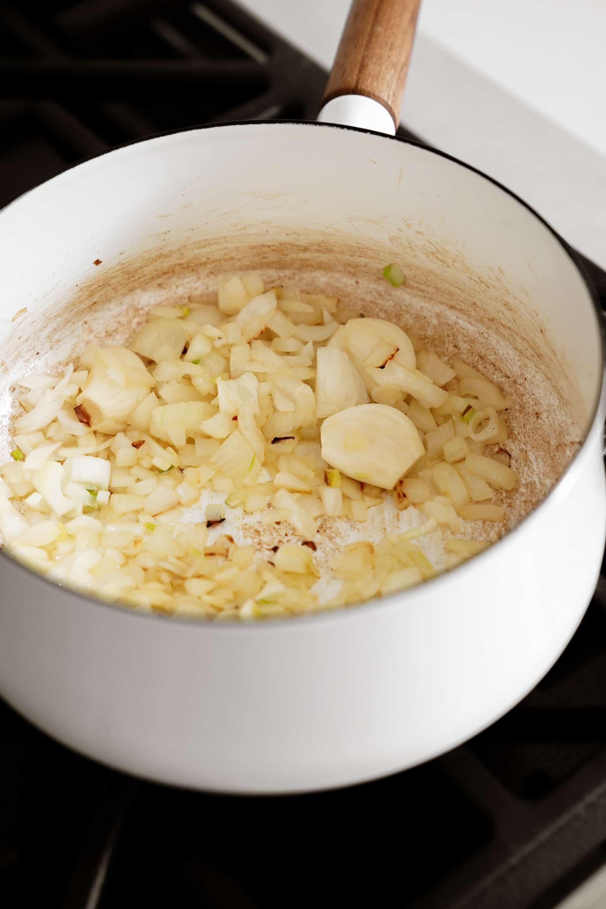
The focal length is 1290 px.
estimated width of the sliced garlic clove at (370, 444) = 2.6 centimeters
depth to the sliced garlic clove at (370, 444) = 41.4 centimeters
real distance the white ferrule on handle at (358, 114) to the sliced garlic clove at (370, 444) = 10.5 centimeters
